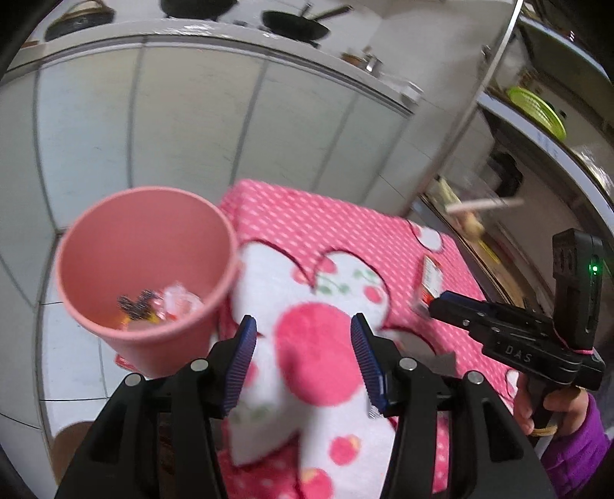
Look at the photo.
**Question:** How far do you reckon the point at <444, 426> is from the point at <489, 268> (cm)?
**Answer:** About 45.2 cm.

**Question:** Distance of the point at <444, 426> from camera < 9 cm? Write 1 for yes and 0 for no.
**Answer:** 0

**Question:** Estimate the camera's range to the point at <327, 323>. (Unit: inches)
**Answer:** It's about 9.4 in away.

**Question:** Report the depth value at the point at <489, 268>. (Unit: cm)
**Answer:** Roughly 46.7 cm from the viewpoint.

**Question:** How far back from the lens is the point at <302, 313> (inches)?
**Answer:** It's 9.3 in away.

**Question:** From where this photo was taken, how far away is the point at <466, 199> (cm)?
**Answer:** 54.4 cm from the camera.

